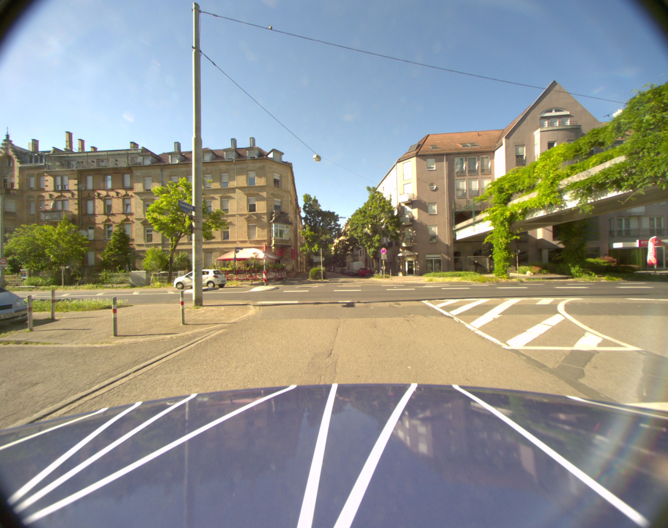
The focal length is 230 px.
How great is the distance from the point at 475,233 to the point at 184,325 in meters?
26.8

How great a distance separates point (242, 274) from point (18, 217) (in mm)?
36782

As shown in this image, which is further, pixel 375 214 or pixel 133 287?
pixel 375 214

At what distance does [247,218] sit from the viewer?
101 feet

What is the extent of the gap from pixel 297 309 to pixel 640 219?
42.3 meters

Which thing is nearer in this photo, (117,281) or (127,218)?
(117,281)

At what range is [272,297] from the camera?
1186 cm

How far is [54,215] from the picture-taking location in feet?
105

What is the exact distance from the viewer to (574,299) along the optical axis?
9122 mm

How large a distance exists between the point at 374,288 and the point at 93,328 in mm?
12337

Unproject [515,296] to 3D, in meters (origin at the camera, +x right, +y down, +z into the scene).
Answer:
(7.95, 1.30, 10.36)

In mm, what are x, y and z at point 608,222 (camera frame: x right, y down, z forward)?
(32484, -5286, 27898)

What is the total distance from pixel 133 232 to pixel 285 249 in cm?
2105

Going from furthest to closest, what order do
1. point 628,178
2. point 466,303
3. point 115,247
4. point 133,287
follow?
point 115,247, point 133,287, point 628,178, point 466,303

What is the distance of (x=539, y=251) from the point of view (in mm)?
26433

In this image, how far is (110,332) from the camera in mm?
6228

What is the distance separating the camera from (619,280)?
1759cm

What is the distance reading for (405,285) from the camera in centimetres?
1694

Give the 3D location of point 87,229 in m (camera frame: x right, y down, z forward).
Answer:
(-34.90, -5.19, 33.06)

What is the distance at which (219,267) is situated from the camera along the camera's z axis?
3147 centimetres

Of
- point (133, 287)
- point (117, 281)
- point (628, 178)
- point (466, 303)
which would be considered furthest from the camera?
point (117, 281)

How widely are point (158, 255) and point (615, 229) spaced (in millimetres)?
53682

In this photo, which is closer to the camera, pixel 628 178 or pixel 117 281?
pixel 628 178
